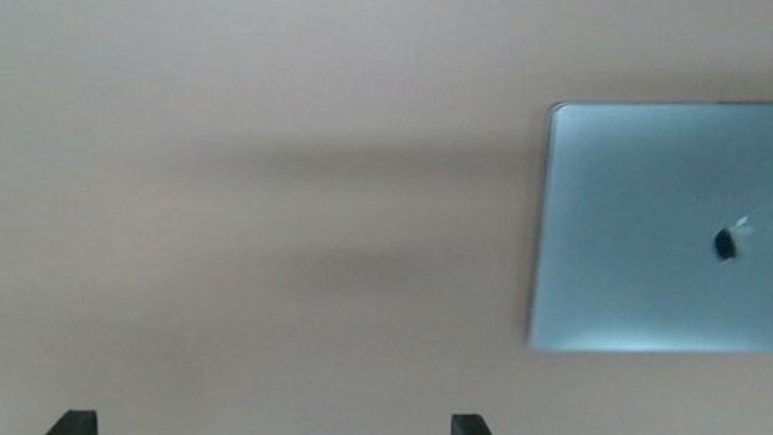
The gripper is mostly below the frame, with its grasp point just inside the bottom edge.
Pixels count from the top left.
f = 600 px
What move in the plane perpendicular to the gripper's axis makes the tool tip face the laptop located at (673, 232) head-on? Tell me briefly.
About 29.9 cm to the right and 0.7 cm up.
How far away along the pointing direction is the laptop located at (673, 232) from the gripper fingertips? Tell me briefly.
The laptop located at (673, 232): 31.6 cm.
